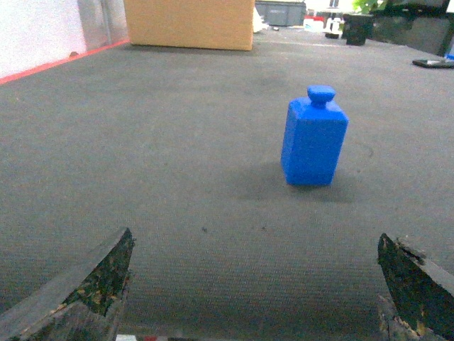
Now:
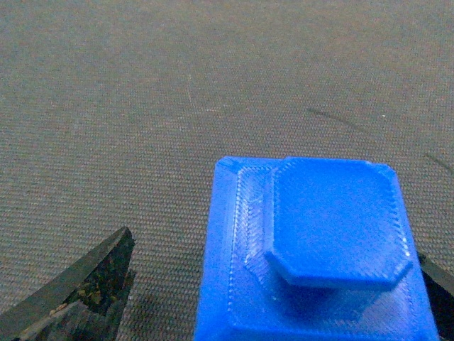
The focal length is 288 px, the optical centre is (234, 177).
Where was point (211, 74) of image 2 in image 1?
[260, 118]
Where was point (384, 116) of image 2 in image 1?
hidden
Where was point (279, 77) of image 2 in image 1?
hidden
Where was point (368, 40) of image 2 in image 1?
hidden
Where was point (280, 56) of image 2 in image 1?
hidden
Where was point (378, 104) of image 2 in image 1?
hidden
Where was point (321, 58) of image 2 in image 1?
hidden
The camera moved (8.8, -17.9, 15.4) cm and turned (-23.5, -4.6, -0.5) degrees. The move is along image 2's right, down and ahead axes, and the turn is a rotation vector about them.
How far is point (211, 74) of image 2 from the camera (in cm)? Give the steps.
Match in image 1: (260, 118)
Lens distortion: small
Corrected for the turn = (260, 118) rotated by (23.5, 4.6, 0.5) degrees = (293, -27)
Parallax in y = -27 - 74 = -101 px
Pixels from centre = -27 - 177 = -204 px
Depth = (focal length * move down - pixels from centre * move ahead) / parallax = (288 * (-17.9) - (-204) * 15.4) / (-101) = (-5155.2 - (-3141.6)) / (-101) = -2013.6 / (-101) = 19.9 cm
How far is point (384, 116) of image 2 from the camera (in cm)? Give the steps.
Match in image 1: hidden, so can't triangulate
Depth: about 17.6 cm
